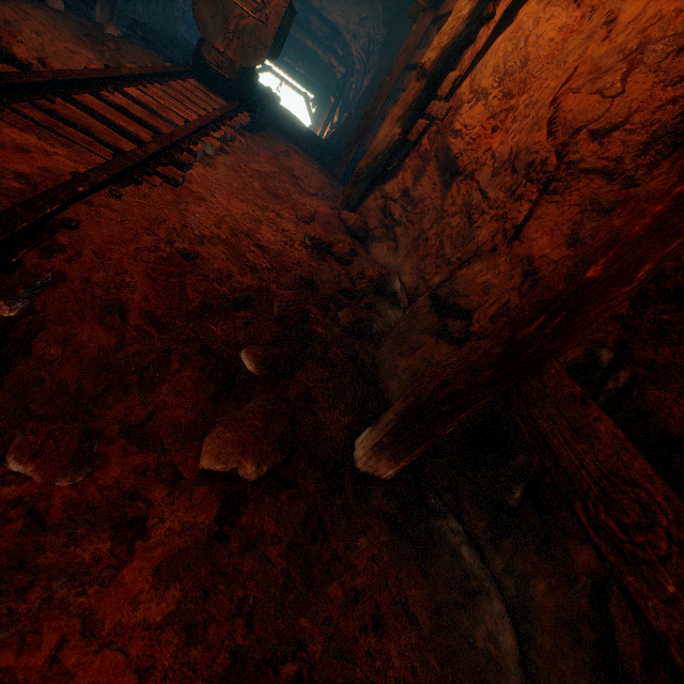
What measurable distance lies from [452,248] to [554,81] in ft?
4.74

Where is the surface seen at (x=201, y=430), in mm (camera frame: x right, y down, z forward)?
(-612, 384, 1490)

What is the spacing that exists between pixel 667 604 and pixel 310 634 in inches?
39.6

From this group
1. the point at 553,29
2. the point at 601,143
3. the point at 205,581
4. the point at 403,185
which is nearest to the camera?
the point at 205,581

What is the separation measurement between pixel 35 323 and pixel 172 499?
86 cm

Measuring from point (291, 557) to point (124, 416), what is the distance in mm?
863

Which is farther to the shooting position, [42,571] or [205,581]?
[205,581]

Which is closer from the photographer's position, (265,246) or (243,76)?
(265,246)

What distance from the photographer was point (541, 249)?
2.12m

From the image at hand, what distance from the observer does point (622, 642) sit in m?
1.24

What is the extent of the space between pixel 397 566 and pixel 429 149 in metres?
4.11

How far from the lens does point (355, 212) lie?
14.8 ft

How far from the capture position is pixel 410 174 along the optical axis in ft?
13.5

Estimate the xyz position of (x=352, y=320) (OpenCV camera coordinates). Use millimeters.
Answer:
(83, -178, 2783)

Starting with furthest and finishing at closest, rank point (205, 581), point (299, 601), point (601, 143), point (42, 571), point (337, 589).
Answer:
point (601, 143)
point (337, 589)
point (299, 601)
point (205, 581)
point (42, 571)

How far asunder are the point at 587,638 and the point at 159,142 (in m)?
3.67

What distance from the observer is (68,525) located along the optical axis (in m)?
1.03

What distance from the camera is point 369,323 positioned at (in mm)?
2873

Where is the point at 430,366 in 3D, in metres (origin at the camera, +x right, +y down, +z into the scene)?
(0.61, 0.17, 2.37)

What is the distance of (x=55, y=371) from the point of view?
1284mm

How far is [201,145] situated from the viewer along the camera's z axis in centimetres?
320

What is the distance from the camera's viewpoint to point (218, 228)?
2.40 meters

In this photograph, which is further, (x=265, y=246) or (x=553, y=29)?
(x=553, y=29)
